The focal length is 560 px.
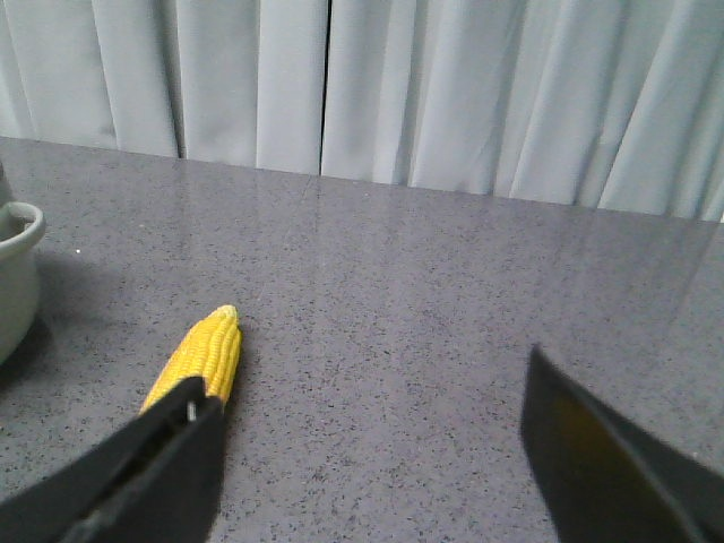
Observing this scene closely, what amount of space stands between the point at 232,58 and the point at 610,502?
741 millimetres

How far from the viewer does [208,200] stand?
68.7 centimetres

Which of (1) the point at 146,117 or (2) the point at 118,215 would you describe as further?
(1) the point at 146,117

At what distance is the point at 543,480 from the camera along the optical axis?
106 millimetres

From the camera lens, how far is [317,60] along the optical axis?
711mm

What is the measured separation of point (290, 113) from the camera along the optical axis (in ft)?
2.460

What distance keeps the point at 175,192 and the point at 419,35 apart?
0.359 metres

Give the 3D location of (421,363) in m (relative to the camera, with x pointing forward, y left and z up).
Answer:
(0.466, -0.052, -0.088)

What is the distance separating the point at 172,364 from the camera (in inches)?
14.96

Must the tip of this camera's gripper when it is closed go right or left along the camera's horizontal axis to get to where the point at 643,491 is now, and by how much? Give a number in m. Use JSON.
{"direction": "right", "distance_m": 0.033}

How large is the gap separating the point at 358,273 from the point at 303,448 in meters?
0.230

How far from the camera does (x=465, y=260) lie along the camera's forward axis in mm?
621

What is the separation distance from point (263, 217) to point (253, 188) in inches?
3.32

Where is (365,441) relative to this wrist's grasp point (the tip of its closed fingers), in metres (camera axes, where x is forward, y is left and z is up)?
(0.274, -0.002, -0.096)

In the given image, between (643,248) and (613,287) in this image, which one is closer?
(613,287)

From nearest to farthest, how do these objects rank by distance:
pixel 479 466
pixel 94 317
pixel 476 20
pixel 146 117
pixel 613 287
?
pixel 479 466 → pixel 94 317 → pixel 613 287 → pixel 476 20 → pixel 146 117

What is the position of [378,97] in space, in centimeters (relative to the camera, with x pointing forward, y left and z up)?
(73.4, -2.6, 21.1)

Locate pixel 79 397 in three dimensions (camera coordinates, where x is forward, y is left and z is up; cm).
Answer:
(40.2, 19.9, -9.9)

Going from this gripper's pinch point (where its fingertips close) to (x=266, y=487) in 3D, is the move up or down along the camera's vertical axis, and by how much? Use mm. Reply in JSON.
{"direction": "down", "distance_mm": 112}

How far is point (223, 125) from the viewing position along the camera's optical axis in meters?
0.773

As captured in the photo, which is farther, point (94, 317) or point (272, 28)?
point (272, 28)

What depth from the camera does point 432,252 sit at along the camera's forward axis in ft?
2.064

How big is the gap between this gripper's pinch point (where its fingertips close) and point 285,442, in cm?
28.8

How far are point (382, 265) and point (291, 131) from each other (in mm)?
274

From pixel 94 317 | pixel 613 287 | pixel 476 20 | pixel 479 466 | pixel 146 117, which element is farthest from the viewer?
pixel 146 117

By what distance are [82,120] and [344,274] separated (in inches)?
18.63

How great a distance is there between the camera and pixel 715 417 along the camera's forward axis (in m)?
0.444
